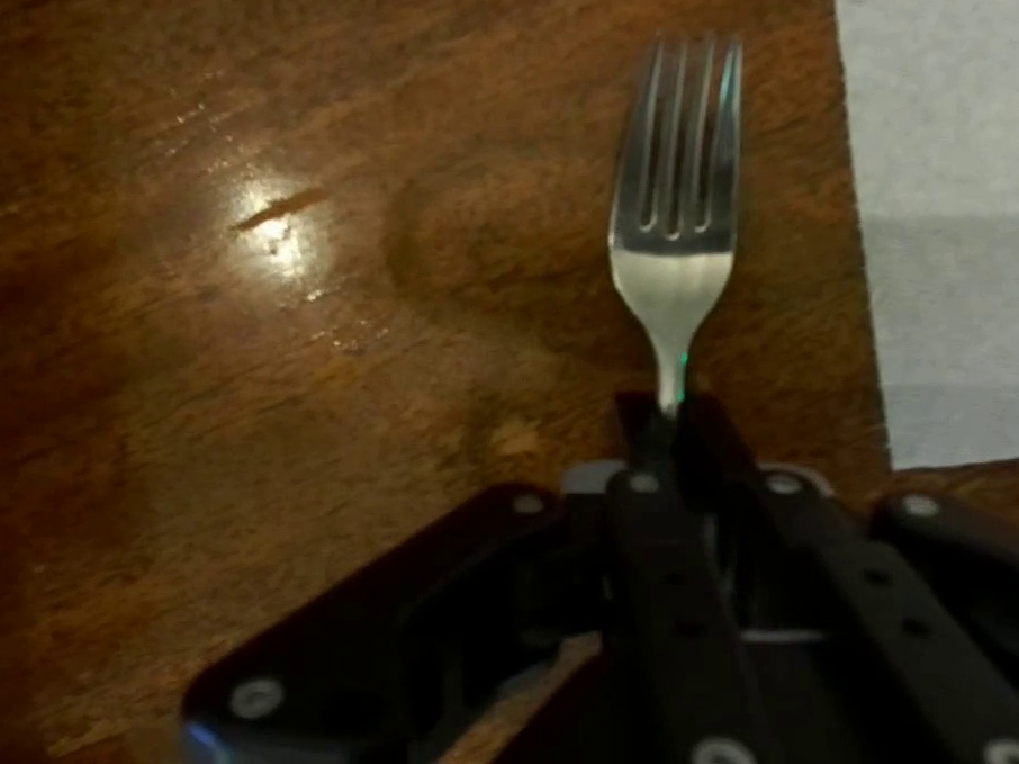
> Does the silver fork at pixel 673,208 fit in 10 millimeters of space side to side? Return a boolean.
False
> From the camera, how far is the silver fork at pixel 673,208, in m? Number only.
0.161
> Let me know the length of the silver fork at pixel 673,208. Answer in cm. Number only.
7.0
